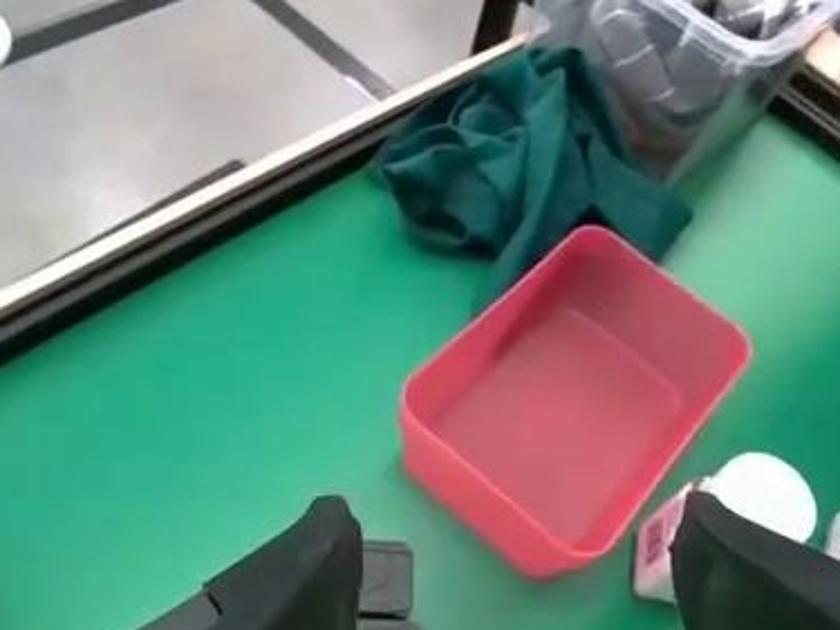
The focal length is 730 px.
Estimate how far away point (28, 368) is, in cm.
39.9
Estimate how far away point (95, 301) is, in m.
0.419
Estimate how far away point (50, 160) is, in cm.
155.8
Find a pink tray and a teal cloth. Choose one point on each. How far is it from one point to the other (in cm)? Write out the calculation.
Pink tray: pixel (558, 404), depth ≈ 45.1 cm
Teal cloth: pixel (509, 169), depth ≈ 45.4 cm
Difference across the image ≈ 15.0 cm
Depth difference = 45.4 - 45.1 = 0.3 cm
Total distance = √(difference across the image² + depth difference²) = √(15.0² + 0.3²) = 15.0 cm
